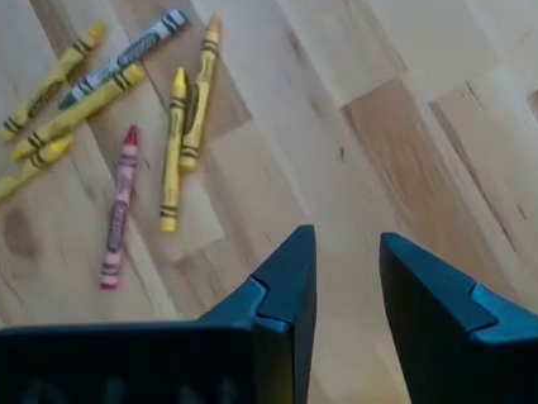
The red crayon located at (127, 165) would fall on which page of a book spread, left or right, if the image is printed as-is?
left
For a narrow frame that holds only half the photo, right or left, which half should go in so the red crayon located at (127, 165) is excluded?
right
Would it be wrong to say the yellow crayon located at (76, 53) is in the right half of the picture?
yes
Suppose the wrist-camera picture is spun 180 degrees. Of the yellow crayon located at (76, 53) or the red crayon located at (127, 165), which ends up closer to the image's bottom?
the yellow crayon
